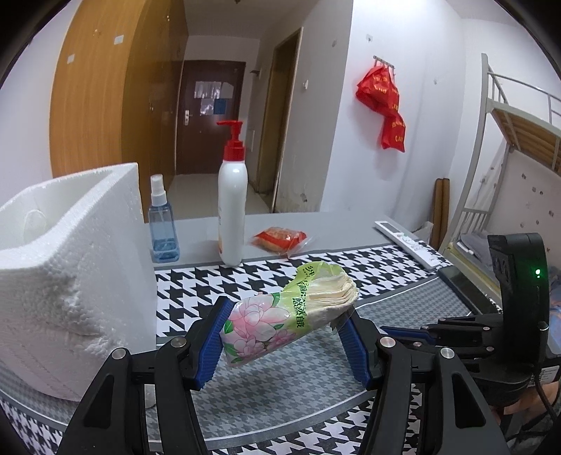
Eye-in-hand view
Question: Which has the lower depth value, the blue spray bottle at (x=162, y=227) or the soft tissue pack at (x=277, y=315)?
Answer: The soft tissue pack, it seems.

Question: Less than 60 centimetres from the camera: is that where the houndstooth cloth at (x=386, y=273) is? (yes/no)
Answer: yes

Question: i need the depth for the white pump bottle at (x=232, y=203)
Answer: The camera is 26.2 centimetres from the white pump bottle at (x=232, y=203).

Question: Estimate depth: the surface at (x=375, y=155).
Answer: 138.1 centimetres, roughly.

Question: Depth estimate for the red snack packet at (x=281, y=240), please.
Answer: Somewhere near 34.8 centimetres.

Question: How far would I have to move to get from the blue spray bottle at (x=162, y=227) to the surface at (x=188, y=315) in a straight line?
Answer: Around 13.1 centimetres.

